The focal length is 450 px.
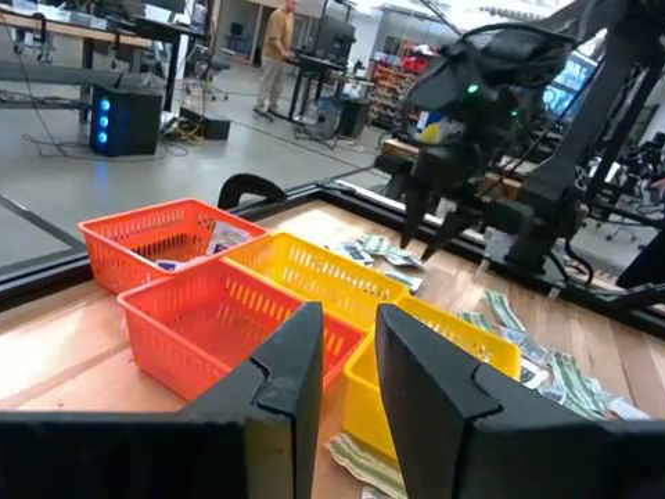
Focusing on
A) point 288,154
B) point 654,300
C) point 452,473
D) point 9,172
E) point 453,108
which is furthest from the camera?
point 288,154

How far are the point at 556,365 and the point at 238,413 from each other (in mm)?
511

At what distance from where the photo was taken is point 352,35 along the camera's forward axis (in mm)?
3992

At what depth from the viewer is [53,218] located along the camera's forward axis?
6.416ft

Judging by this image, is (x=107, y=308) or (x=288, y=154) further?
(x=288, y=154)

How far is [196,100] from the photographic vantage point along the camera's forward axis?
12.594ft

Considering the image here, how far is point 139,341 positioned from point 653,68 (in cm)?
73.1

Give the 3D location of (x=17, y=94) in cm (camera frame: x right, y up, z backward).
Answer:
(-216.5, 106.1, -295.8)

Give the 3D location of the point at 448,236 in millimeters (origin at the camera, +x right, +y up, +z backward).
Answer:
(136, 15, -538)

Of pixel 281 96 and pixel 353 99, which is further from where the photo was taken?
pixel 281 96

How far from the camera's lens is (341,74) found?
397.5 centimetres

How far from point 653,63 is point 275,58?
3891mm

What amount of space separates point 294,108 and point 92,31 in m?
2.143

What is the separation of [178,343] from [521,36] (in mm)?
451

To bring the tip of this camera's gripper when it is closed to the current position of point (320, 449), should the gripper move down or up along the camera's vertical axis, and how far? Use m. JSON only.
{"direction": "down", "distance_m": 0.115}

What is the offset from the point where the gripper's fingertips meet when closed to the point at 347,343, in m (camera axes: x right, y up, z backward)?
(0.006, -0.054, -0.245)

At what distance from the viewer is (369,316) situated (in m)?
0.465

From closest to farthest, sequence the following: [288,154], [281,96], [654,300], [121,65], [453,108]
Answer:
[453,108], [654,300], [121,65], [288,154], [281,96]

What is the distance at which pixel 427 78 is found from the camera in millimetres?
469

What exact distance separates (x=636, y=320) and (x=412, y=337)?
2.260 ft

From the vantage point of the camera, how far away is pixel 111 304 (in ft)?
1.250

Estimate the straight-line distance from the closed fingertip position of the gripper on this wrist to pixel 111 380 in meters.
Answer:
0.262

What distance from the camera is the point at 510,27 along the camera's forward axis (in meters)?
0.491

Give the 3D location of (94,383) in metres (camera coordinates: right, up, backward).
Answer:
(-0.164, -0.092, -0.298)

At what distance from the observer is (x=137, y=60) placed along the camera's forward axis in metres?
3.148

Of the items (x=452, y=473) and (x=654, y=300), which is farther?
(x=654, y=300)

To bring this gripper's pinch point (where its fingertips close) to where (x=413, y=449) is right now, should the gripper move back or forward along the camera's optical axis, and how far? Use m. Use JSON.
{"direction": "back", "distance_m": 0.031}
